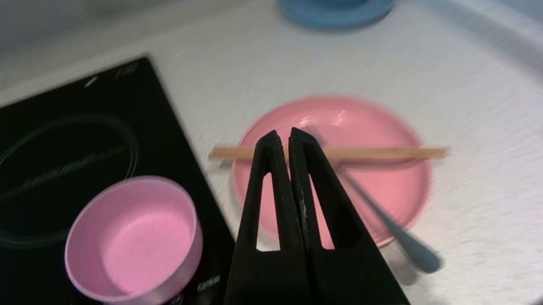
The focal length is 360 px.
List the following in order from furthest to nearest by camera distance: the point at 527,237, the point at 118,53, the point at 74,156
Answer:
the point at 118,53 > the point at 74,156 > the point at 527,237

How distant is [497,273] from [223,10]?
569 mm

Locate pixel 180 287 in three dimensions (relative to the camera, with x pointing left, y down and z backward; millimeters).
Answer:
(77, 114, -298)

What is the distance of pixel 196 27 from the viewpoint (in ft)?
2.05

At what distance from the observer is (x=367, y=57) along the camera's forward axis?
53.4cm

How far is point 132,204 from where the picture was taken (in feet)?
1.18

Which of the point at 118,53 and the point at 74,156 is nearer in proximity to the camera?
the point at 74,156

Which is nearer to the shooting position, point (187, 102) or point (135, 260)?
point (135, 260)

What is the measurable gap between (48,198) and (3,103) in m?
0.24

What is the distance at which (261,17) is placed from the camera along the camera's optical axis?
2.075 feet

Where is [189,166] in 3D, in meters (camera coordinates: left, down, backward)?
(0.096, 0.016, -0.417)

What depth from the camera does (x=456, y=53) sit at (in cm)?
52.6

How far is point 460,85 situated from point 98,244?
0.47m

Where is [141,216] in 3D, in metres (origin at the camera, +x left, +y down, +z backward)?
(0.136, 0.067, -0.366)

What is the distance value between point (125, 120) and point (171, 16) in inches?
10.00

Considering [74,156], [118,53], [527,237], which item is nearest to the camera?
[527,237]

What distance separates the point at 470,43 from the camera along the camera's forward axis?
53.7cm

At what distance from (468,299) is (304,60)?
36.8cm

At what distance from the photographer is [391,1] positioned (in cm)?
58.8

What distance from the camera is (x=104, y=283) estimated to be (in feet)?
1.03

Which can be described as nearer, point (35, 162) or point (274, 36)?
point (35, 162)

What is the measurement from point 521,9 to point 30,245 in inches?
25.54

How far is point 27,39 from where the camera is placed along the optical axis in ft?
1.96
